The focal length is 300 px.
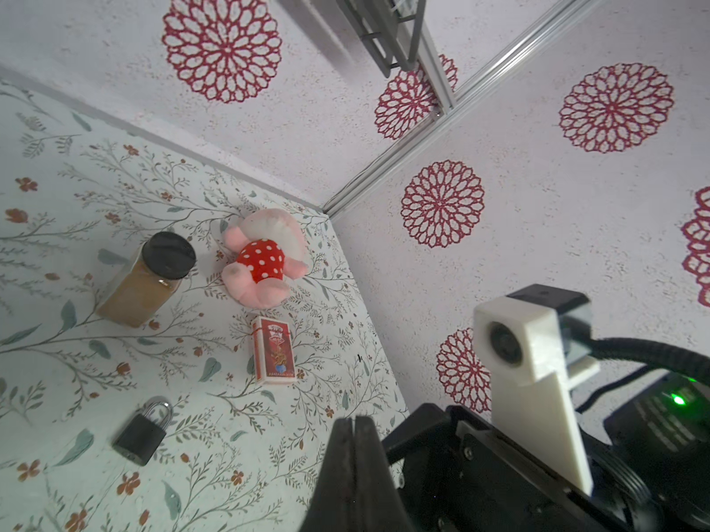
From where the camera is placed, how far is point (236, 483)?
324 millimetres

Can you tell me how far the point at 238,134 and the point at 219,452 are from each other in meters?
0.512

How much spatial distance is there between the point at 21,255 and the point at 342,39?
514 mm

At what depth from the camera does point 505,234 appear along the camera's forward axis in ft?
2.178

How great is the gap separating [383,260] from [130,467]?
0.648 meters

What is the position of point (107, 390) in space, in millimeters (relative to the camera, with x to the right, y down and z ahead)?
(-229, 108, 275)

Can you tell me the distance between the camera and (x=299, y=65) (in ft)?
1.698

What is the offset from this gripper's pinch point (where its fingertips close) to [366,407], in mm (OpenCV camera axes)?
(22, 201, 472)

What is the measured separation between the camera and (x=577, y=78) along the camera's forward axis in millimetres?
608

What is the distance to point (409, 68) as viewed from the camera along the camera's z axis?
1.463 feet

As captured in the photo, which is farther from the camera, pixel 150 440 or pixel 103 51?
pixel 103 51

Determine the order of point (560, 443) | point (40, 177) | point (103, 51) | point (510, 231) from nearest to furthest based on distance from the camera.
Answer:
point (560, 443) < point (40, 177) < point (103, 51) < point (510, 231)

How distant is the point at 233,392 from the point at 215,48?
467 mm

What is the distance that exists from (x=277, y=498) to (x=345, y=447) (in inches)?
14.05

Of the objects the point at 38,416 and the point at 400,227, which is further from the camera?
the point at 400,227

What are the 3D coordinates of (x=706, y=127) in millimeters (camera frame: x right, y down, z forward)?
(591, -217, 503)

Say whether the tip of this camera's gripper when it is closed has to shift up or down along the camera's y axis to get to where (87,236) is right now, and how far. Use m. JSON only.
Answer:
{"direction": "up", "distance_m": 0.081}

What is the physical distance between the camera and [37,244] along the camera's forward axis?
0.286 m

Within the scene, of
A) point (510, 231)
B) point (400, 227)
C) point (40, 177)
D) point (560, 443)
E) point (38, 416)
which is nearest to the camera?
point (560, 443)

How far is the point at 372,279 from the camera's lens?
0.836 metres

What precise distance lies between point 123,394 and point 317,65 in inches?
21.09

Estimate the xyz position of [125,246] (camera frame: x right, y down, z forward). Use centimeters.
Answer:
(-27.3, -2.2, 35.3)

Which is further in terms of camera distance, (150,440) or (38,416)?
(150,440)

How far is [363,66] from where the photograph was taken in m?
0.567

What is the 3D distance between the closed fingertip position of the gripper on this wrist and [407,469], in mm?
112

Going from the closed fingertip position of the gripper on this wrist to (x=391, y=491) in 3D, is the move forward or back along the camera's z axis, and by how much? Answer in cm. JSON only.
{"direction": "back", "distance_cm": 3.1}

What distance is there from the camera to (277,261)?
1.501ft
